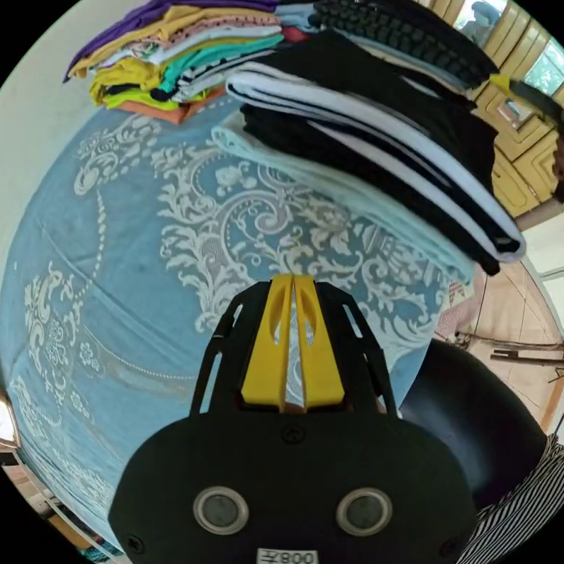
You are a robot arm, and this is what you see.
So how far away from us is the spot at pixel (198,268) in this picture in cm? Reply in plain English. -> That's 26.0 cm.
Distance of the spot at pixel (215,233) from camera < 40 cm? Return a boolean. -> true
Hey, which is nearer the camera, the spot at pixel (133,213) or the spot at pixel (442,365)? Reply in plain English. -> That's the spot at pixel (442,365).
